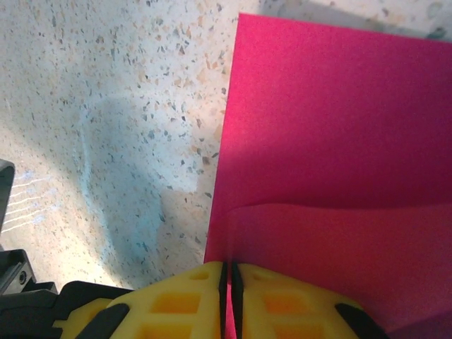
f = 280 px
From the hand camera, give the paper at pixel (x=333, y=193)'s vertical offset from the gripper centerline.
1.6 inches up
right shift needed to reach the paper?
Yep
